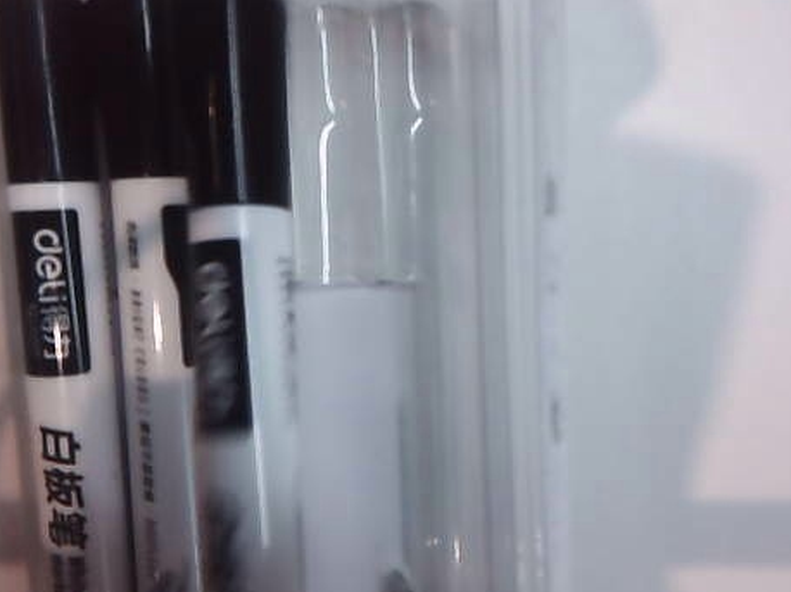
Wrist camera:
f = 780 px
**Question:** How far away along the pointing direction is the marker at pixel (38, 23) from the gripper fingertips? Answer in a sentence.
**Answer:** The remaining forward travel before the fingers are even with the marker at pixel (38, 23) is 6.3 centimetres.

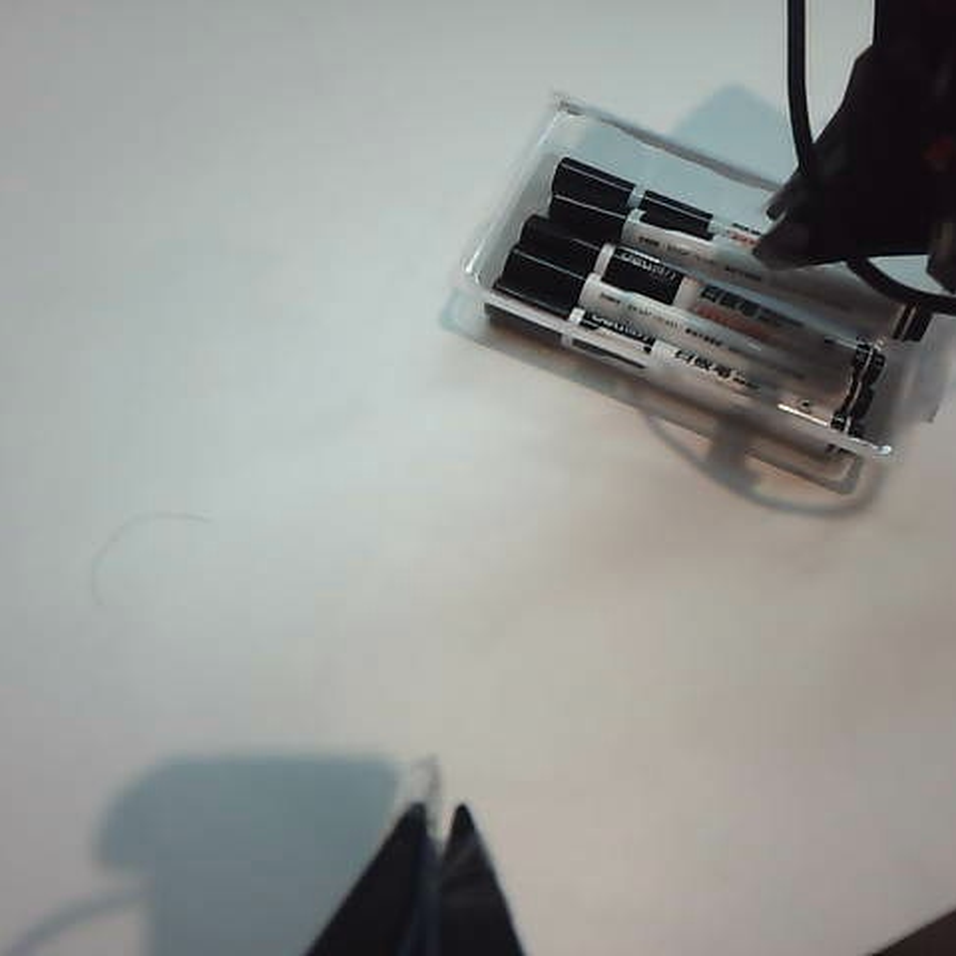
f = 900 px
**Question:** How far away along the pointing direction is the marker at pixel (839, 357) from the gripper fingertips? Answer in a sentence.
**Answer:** The remaining forward travel before the fingers are even with the marker at pixel (839, 357) is 24.7 centimetres.

